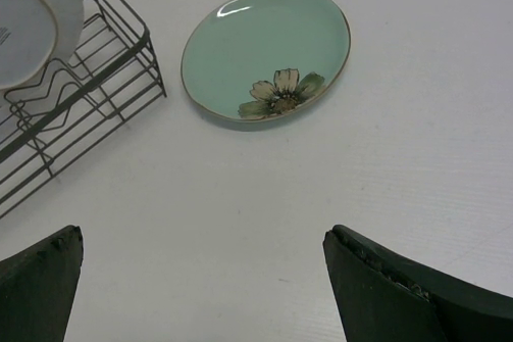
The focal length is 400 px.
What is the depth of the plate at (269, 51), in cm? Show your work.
Real span ≈ 19.7 cm
Edge pixels: (183, 82), (348, 27)
Apparent span = √((348 - 183)² + (82 - 27)²) = 174 px
Depth = focal length · real span / apparent span = 400 · 19.7 / 174 = 45.3 cm
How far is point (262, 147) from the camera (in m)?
0.427
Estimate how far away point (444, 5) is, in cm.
43.8
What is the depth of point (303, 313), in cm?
34.3
